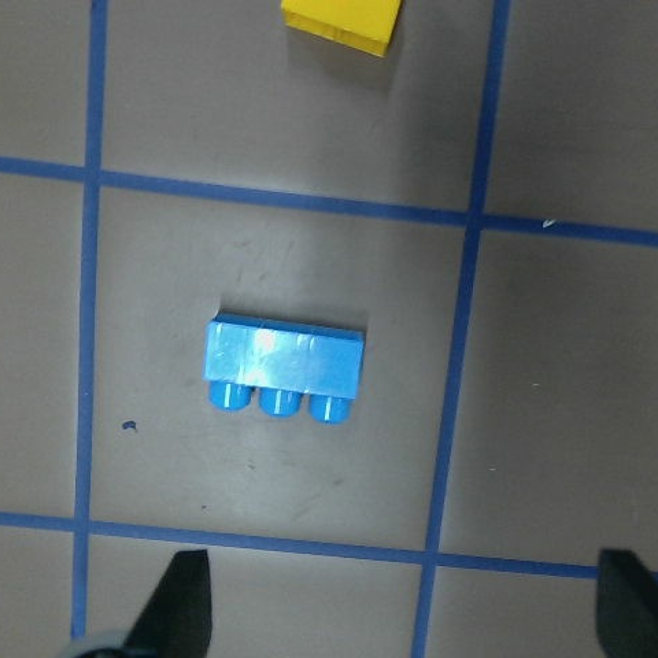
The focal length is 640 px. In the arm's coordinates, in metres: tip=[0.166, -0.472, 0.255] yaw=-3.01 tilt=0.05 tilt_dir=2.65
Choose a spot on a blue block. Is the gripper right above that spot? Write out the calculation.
Blue block: at (289, 359)
Where the gripper would land: (364, 362)
Gap right in the picture ≈ -0.047 m
Gap up in the picture ≈ 0.008 m
Picture right, in the arm's axes = (cos(yaw), sin(yaw)) = (cos(-3.01), sin(-3.01)) = (-0.991, -0.131)
Picture up, in the arm's axes = (-sin(yaw), cos(yaw)) = (0.131, -0.991)
Move = gap right * picture right + gap up * picture up = -0.047 * (-0.991, -0.131) + 0.008 * (0.131, -0.991) = (0.048, -0.002) m
New position = tip + move = (0.166, -0.472) + (0.048, -0.002) = (0.214, -0.474) m
Distance to move = sqrt(0.048^2 + (-0.002)^2) = 0.048 m
Lined up (within 0.02 m)? 0.048 >= 0.02, so no
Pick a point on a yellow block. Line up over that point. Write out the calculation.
Yellow block: at (359, 23)
Where the gripper would land: (364, 362)
Gap right in the picture ≈ -0.001 m
Gap up in the picture ≈ 0.200 m
Picture right, in the arm's axes = (cos(yaw), sin(yaw)) = (cos(-3.01), sin(-3.01)) = (-0.991, -0.131)
Picture up, in the arm's axes = (-sin(yaw), cos(yaw)) = (0.131, -0.991)
Move = gap right * picture right + gap up * picture up = -0.001 * (-0.991, -0.131) + 0.200 * (0.131, -0.991) = (0.027, -0.198) m
New position = tip + move = (0.166, -0.472) + (0.027, -0.198) = (0.193, -0.670) m
Distance to move = sqrt(0.027^2 + (-0.198)^2) = 0.200 m
Lined up before the move (within 0.02 m)? 0.200 >= 0.02, so no
